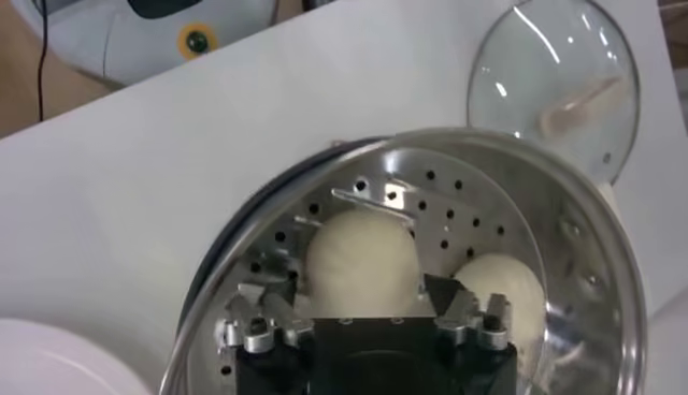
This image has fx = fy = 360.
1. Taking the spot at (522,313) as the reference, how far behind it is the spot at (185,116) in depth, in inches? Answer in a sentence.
The depth gap between the spot at (522,313) and the farther spot at (185,116) is 3.8 inches.
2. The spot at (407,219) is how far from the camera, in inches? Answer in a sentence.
The distance from the camera to the spot at (407,219) comes out to 10.0 inches.
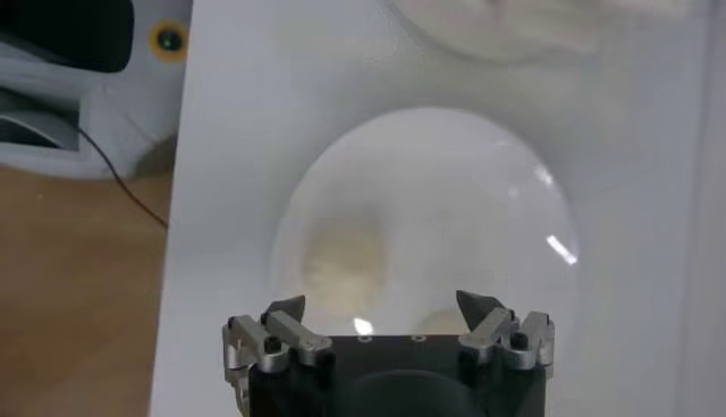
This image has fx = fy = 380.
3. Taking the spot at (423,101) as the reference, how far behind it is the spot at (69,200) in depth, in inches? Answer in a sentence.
The depth gap between the spot at (423,101) and the farther spot at (69,200) is 25.3 inches.
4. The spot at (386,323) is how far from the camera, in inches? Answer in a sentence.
The distance from the camera to the spot at (386,323) comes out to 14.5 inches.
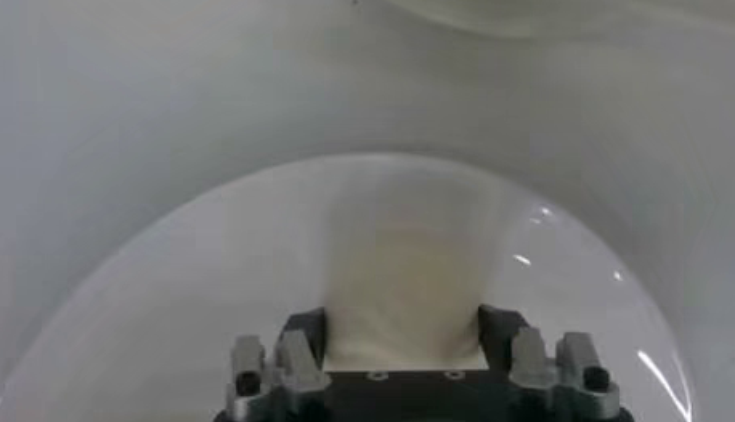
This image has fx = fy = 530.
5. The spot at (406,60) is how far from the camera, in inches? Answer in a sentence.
The distance from the camera to the spot at (406,60) comes out to 9.8 inches.
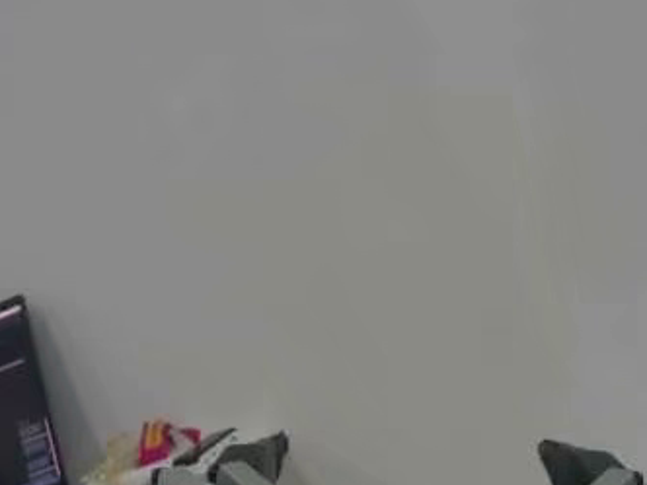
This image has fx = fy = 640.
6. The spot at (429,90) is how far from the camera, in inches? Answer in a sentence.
The distance from the camera to the spot at (429,90) comes out to 26.3 inches.
